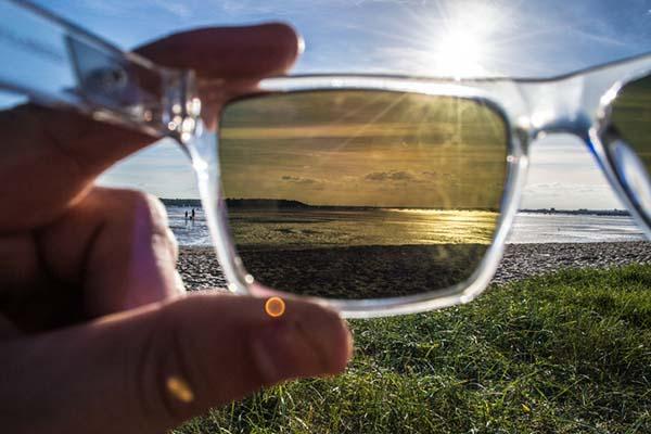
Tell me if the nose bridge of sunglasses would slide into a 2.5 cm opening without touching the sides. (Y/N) Y.
